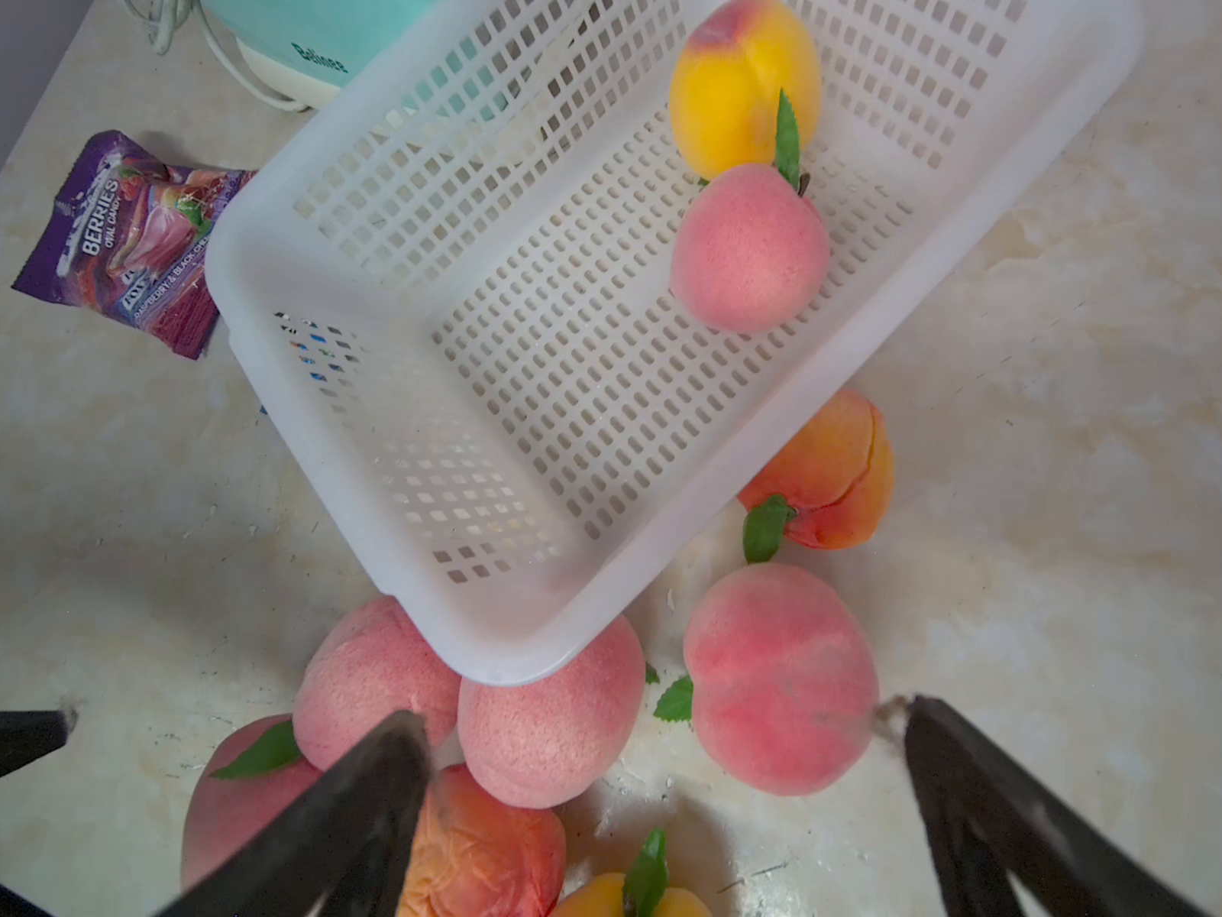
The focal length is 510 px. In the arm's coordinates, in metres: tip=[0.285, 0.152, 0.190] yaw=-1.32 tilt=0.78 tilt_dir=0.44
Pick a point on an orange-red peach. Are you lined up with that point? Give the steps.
Orange-red peach: pixel (829, 476)
Where the gripper would land if lowered straight down: (719, 673)
Error right in the image ≈ 0.047 m
Error up in the image ≈ 0.072 m
Image right, in the arm's axes = (cos(yaw), sin(yaw)) = (cos(-1.32), sin(-1.32)) = (0.248, -0.969)
Image up, in the arm's axes = (-sin(yaw), cos(yaw)) = (0.969, 0.248)
Move = error right * image right + error up * image up = 0.047 * (0.248, -0.969) + 0.072 * (0.969, 0.248) = (0.081, -0.028) m
Target = tip + move = (0.285, 0.152) + (0.081, -0.028) = (0.366, 0.124) m
Distance to move = sqrt(0.081^2 + (-0.028)^2) = 0.086 m
Lined up (within 0.02 m)? 0.086 >= 0.02, so no
